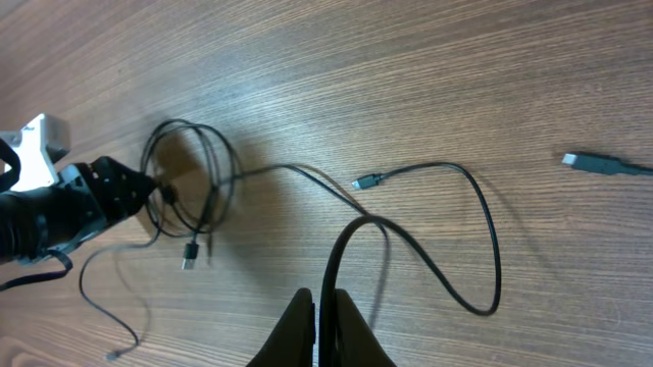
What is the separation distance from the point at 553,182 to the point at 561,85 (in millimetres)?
67

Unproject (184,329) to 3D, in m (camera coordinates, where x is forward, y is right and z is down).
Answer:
(0.405, -0.172, 0.182)

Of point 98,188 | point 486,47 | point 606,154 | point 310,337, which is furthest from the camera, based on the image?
point 98,188

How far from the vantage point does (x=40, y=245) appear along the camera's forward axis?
10.76 inches

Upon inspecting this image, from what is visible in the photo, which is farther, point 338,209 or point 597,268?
point 338,209

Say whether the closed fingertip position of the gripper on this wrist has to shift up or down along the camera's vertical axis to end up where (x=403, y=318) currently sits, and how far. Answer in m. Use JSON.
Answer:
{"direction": "down", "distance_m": 0.082}

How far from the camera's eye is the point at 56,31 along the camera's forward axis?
1.543 ft

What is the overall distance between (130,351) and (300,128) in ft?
1.331

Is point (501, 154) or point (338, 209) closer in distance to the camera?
point (501, 154)

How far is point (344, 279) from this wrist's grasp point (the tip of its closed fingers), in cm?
21.9

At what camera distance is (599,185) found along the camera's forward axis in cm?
21.8

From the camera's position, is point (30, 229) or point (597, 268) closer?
point (597, 268)

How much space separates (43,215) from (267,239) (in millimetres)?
192

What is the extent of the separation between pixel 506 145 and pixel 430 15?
0.115 m

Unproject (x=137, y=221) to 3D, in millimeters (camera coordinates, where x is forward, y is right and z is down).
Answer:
(427, -242, 51)

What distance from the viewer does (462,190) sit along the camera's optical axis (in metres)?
0.255

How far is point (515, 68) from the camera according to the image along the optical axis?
233 millimetres

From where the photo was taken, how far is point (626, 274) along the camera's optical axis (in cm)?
21.6

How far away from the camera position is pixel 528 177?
23.5 centimetres

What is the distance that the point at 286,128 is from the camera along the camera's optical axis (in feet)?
1.045

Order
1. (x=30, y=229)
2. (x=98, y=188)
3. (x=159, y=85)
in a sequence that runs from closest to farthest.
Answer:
(x=30, y=229) < (x=98, y=188) < (x=159, y=85)

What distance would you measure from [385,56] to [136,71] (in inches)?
12.31

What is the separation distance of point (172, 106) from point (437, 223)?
0.314 metres

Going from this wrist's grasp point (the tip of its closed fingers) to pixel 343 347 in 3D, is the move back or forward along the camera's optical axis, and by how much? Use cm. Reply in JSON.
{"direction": "back", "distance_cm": 3.2}

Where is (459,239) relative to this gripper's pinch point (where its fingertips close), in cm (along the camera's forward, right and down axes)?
(16.4, 10.7, 0.9)

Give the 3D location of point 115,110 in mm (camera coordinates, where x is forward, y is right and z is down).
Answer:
(427, -270, -94)

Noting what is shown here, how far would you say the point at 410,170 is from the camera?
10.66 inches
